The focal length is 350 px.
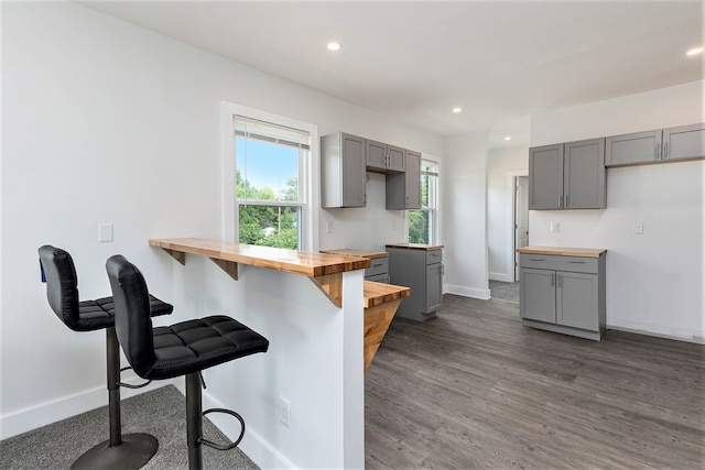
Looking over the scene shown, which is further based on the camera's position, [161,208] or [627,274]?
[627,274]

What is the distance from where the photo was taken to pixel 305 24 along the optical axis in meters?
2.45

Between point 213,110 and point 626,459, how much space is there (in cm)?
356

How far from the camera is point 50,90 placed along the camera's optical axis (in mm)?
2152

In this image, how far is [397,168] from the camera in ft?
14.5

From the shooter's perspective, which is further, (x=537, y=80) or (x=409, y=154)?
(x=409, y=154)

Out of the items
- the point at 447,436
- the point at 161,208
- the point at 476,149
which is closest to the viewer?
the point at 447,436

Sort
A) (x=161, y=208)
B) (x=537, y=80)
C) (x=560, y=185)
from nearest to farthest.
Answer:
(x=161, y=208) → (x=537, y=80) → (x=560, y=185)

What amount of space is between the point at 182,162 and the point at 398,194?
275 cm

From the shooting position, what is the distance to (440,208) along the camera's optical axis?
18.9 ft

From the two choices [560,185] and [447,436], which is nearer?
[447,436]

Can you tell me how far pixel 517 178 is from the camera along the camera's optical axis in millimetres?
6676

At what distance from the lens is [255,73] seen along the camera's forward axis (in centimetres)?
319

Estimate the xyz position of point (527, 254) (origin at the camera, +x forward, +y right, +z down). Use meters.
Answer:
(3.95, 1.98, 0.23)

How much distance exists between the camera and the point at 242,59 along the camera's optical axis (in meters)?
3.02

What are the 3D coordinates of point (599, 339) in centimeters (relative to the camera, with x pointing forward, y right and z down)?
(359, 255, 108)

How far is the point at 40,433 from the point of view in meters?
2.07

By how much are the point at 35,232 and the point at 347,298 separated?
6.79ft

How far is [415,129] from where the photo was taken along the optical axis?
5223 millimetres

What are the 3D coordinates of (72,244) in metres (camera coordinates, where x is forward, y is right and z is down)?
(2.24, -1.81, 0.06)

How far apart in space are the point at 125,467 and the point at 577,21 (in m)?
3.84

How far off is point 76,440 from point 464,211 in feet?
17.1

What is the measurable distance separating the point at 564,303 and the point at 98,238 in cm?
425
